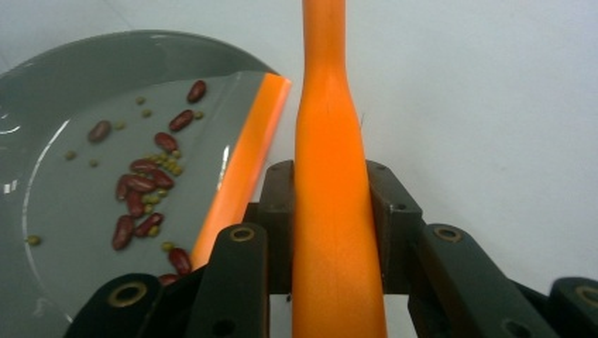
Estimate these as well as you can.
Query: What is the direct line distance between point column 153, row 145 and point column 478, row 35? I need it in mm.
Result: 230 mm
Query: What is the direct line distance between point column 488, row 35 and point column 418, row 176? I need it in mm.
Result: 129 mm
Query: What is the direct line distance between point column 463, row 161 and point column 26, row 128? I need it in mm.
Result: 270 mm
Query: Depth estimate for point column 478, row 35, please. I need it in mm.
Result: 213 mm
Query: How much further away from here is point column 99, row 75 than point column 463, row 161? I need it in mm.
Result: 52 mm
Query: Could you estimate how far point column 26, row 128 is from the camera? I need it in mm.
Result: 199 mm
Query: Could you estimate how far point column 418, row 176 is from the camera? I need it in mm.
Result: 162 mm
